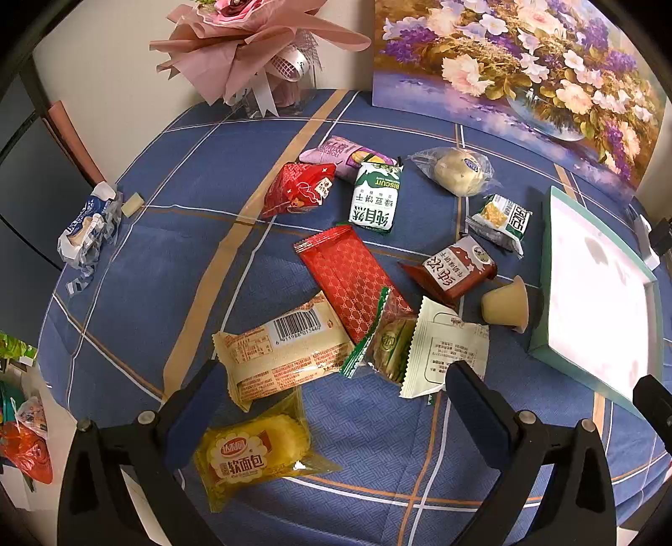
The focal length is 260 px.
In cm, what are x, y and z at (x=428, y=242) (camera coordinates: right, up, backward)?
(9.1, 4.4, -23.8)

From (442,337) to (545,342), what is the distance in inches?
4.03

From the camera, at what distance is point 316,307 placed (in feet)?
0.629

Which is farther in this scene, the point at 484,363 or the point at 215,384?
the point at 484,363

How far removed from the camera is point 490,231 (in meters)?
0.218

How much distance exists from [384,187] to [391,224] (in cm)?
3.5

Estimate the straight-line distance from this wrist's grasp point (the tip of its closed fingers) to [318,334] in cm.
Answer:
5.1

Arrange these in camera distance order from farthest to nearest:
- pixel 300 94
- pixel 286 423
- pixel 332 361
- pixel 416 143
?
pixel 300 94, pixel 416 143, pixel 332 361, pixel 286 423

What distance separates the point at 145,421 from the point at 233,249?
21.5 centimetres

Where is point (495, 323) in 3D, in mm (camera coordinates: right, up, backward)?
(136, -30, -187)

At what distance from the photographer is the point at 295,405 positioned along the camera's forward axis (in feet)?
0.518

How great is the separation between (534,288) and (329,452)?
0.806ft

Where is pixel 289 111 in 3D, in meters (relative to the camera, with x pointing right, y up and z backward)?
(-0.081, 0.311, -0.372)

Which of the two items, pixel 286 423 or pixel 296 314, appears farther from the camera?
pixel 296 314

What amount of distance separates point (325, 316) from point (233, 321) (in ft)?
0.287

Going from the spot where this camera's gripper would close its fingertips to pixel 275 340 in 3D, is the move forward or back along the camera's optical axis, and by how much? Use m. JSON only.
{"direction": "forward", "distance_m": 0.044}

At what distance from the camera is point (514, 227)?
0.684 feet

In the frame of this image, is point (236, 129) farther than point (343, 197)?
Yes

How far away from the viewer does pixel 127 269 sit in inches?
10.00

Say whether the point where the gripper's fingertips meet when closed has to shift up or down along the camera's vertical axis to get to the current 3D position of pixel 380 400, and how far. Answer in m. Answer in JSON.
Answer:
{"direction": "down", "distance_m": 0.050}

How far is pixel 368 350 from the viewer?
0.572 ft

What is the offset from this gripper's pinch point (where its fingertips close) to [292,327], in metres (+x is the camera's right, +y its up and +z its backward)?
(-0.030, 0.007, -0.049)

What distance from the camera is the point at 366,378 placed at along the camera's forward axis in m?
0.188

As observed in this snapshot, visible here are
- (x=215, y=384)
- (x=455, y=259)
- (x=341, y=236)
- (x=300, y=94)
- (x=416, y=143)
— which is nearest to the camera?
(x=215, y=384)

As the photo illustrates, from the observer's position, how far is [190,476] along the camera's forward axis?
153 millimetres

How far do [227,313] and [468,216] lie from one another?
0.251 metres

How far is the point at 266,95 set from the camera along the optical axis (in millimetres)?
302
